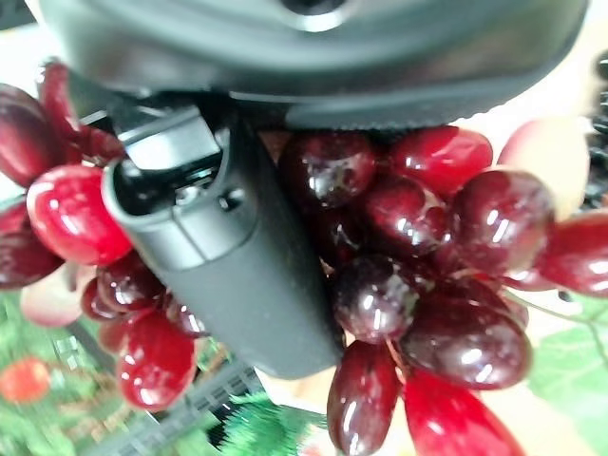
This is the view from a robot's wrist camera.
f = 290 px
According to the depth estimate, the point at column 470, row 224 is 6.8 centimeters from the camera.
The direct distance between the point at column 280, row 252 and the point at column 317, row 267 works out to 1.8 centimeters.
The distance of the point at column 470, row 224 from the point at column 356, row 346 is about 4.8 centimeters.
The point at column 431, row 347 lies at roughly 7.3 centimeters from the camera.
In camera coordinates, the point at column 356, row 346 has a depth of 8.8 centimeters.
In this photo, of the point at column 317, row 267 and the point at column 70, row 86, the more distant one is the point at column 317, row 267.
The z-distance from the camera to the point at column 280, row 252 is 6.2 centimeters.
